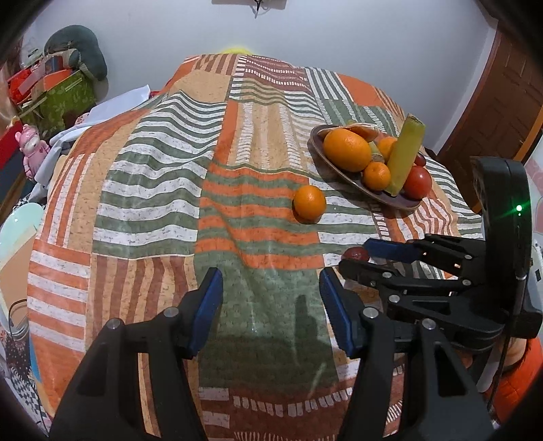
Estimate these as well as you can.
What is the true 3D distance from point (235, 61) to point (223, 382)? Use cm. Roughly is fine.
Roughly 58 centimetres in a straight line.
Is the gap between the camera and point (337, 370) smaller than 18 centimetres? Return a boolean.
true
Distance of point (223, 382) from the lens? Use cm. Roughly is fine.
Looks like 10 centimetres.
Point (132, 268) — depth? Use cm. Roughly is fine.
Around 15 centimetres.
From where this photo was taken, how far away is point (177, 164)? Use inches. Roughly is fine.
Depth: 8 inches.
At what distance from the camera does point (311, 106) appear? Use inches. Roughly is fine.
That's 15 inches.
